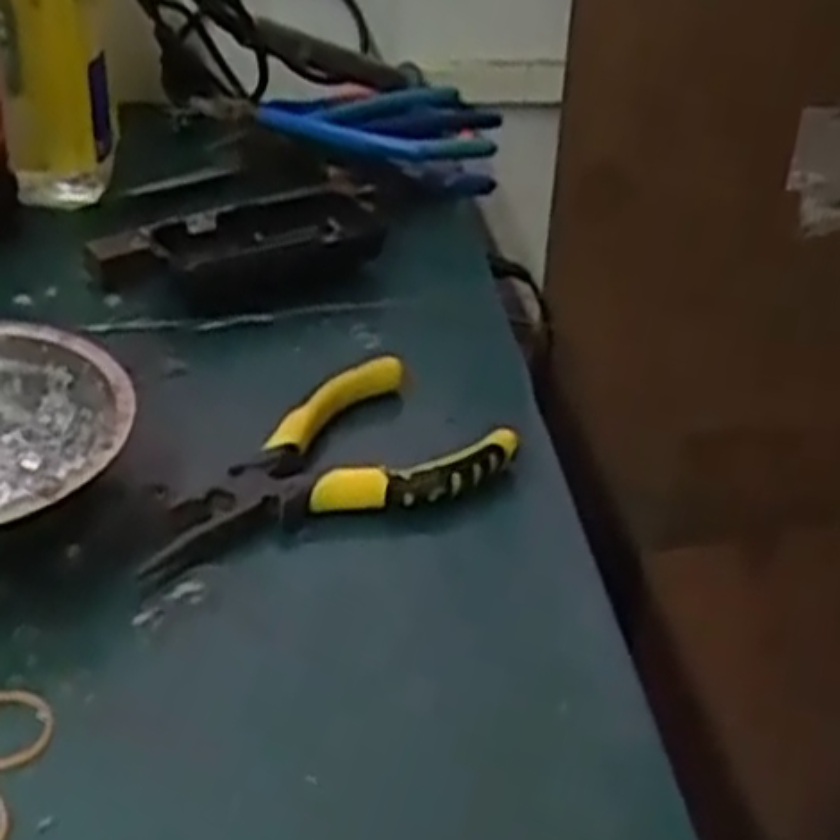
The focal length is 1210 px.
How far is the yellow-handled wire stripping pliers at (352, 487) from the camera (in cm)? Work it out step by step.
Edges: (143, 562), (520, 449)
Actual size across the view ≈ 14.6 cm
Size in pixels = √((520 − 143)² + (562 − 449)²) = 394 px
Distance from the camera = focal length × actual size / size in pixels = 1210 × 14.6 / 394 = 44.8 cm
